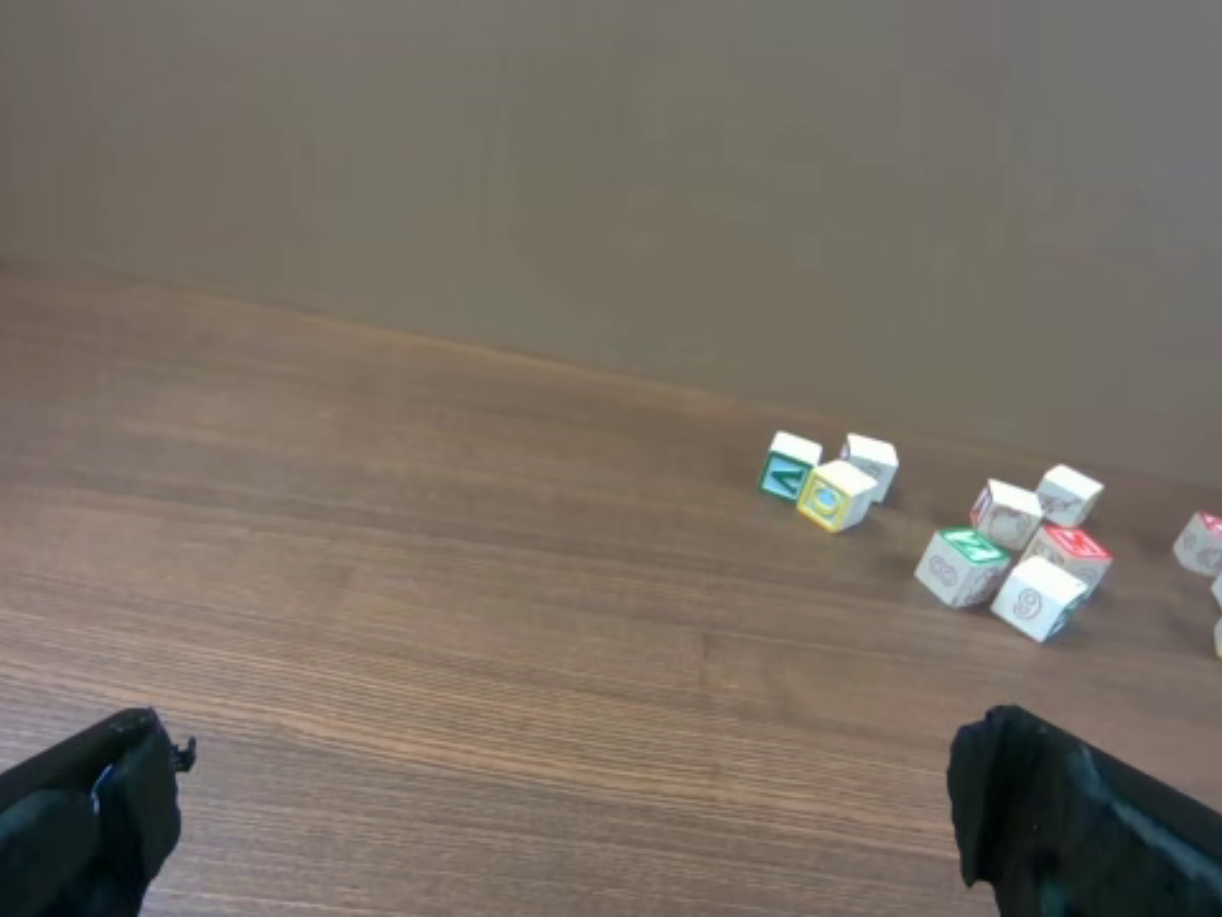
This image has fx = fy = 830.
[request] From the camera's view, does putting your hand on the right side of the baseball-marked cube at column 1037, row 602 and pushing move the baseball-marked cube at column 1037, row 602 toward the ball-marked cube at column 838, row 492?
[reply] Yes.
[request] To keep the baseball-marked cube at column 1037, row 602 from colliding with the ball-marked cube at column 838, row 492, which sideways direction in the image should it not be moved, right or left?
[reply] Left.
